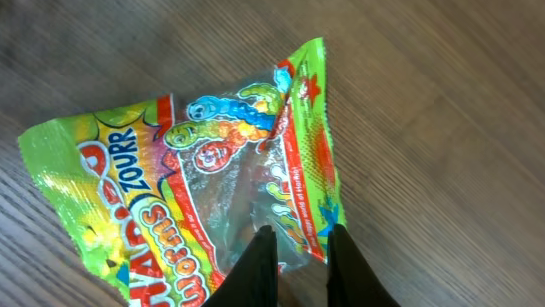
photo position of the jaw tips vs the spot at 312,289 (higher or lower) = higher
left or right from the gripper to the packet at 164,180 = left
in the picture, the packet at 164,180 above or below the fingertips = above
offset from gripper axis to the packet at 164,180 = left 0.082 m, then down 0.039 m
